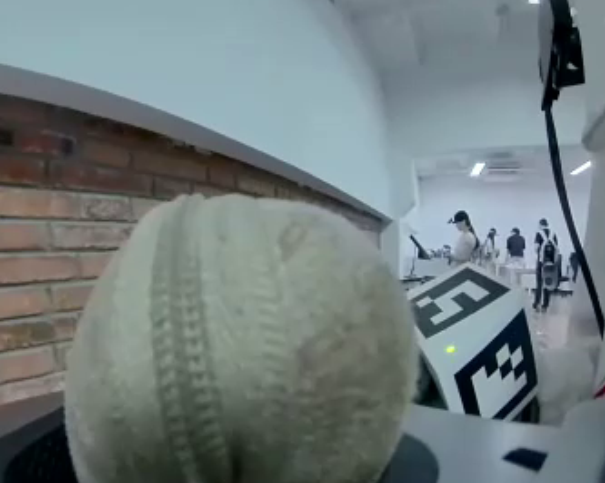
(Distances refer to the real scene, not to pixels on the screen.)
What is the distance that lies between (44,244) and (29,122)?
22.5cm

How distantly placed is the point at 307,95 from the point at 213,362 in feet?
3.691

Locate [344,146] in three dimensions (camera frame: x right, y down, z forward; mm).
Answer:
(221, -469, 1403)

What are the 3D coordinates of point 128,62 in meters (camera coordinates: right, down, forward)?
(-0.261, -0.309, 0.346)

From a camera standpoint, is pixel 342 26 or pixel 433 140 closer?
pixel 342 26

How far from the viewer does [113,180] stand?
454 millimetres

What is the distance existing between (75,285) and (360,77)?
2.166m

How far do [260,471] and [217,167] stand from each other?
30.42 inches

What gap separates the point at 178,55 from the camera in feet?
1.473

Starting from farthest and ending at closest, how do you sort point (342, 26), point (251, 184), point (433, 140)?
1. point (433, 140)
2. point (342, 26)
3. point (251, 184)

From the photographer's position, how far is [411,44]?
244.6 centimetres

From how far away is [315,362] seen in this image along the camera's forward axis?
7.5cm

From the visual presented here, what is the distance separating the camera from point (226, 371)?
0.065m

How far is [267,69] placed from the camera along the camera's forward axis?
0.761m

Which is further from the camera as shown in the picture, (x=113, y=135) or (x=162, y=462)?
(x=113, y=135)

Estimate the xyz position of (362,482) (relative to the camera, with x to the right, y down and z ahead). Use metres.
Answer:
(0.027, 0.079, 0.080)

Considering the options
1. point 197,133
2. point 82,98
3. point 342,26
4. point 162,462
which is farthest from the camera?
point 342,26

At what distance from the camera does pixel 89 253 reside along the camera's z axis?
15.99 inches

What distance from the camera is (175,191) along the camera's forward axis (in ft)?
1.996

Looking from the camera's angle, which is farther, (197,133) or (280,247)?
(197,133)

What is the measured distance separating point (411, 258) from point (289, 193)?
2281 millimetres

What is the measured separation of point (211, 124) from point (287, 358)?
572 mm

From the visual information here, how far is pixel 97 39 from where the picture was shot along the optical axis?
0.291 m
